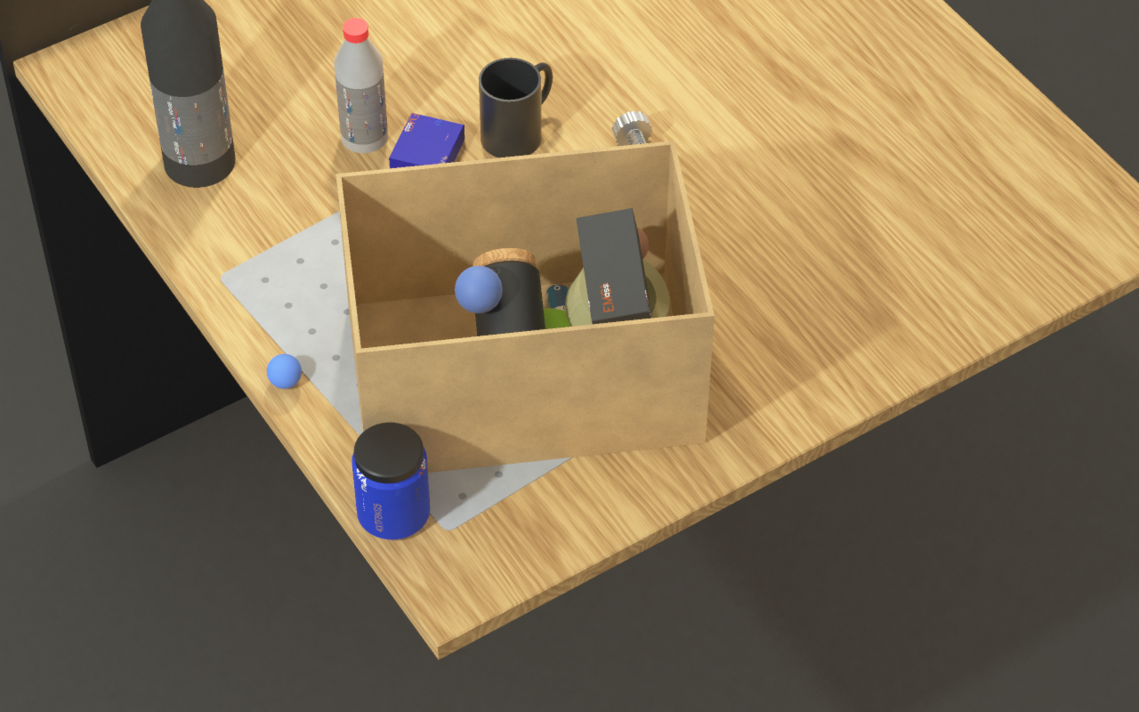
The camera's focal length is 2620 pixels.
Query: is the bottle near [360, 90] closer than 4.9 m to the camera
Write 1 for yes and 0 for no.
Result: 1
Query: From where the camera stands, is the point at [337, 532] or the point at [390, 495] closer?
Result: the point at [390, 495]
Query: Distance from camera to the jar near [391, 481]: does it exceed 2 m? Write 1 for yes and 0 for no.
Result: 1
Query: which of the point at [161, 283] and the ball near [284, 371] does the camera see from farther away
Result: the point at [161, 283]
